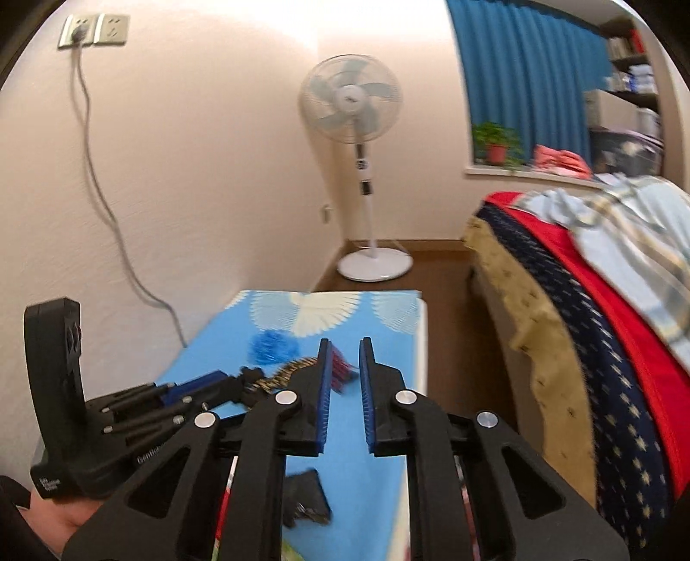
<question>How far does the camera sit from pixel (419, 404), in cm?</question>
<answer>7.5 centimeters</answer>
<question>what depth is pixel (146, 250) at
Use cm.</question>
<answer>38.8 centimeters</answer>
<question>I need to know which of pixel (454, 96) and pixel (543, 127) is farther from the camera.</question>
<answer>pixel (543, 127)</answer>
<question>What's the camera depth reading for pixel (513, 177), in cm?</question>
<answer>119.6 centimeters</answer>
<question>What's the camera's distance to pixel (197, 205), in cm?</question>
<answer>51.1 centimeters</answer>
